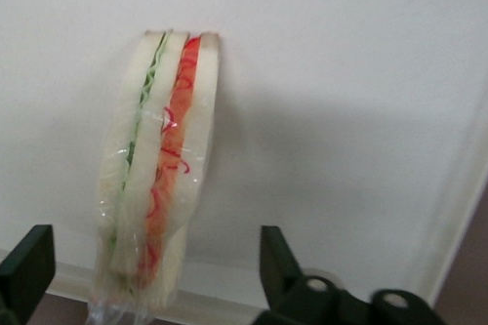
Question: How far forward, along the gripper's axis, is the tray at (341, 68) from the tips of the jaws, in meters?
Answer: 0.074m

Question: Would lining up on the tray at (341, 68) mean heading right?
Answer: yes

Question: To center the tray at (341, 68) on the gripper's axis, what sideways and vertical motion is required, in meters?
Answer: 0.104m to the right, 0.067m up

